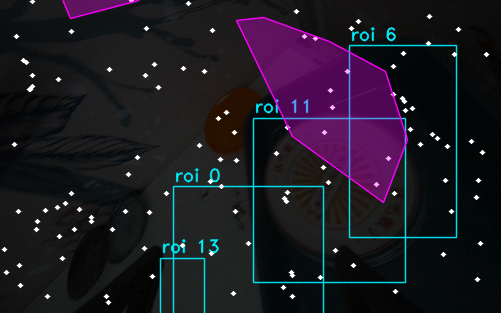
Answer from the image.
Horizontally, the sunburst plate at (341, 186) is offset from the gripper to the right.
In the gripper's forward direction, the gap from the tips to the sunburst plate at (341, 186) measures 0.122 metres.
